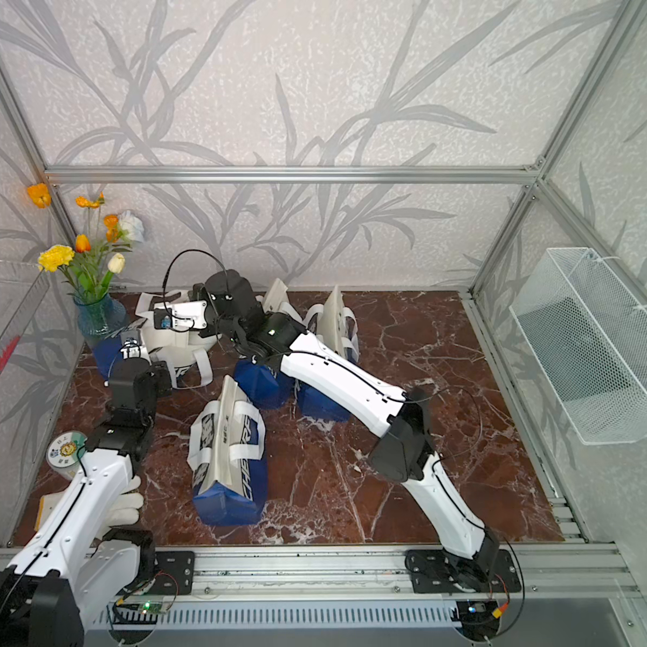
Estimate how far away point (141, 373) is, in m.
0.62
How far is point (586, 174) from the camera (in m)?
0.85
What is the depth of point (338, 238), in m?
1.14
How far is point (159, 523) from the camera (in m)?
0.81
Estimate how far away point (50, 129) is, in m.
0.89
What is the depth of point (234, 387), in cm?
74.6
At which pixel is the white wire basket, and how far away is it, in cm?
(630, 389), 60.9 cm
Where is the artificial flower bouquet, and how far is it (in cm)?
(88, 267), 93.2 cm
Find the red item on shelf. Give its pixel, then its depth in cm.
(5, 356), 68.6 cm
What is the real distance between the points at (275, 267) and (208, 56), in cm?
57.0
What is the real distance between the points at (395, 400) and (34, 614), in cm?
47.0
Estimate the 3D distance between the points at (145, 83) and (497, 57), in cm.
72.0
